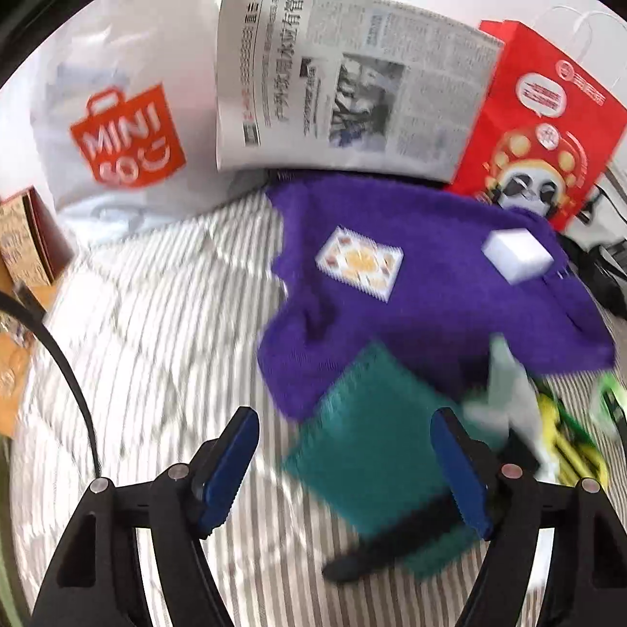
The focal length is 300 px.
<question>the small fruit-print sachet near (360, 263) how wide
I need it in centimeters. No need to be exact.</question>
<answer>Close to 7 centimeters.</answer>
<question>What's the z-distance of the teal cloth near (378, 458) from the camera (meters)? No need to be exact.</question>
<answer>The teal cloth near (378, 458) sits about 0.14 meters away.</answer>
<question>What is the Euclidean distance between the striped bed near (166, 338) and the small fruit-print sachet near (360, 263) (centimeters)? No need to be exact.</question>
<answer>About 17 centimeters, straight-line.</answer>
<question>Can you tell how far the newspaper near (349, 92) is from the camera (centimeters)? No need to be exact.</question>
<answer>Maybe 21 centimeters.</answer>
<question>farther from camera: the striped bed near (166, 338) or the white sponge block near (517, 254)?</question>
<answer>The white sponge block is the farther one.</answer>
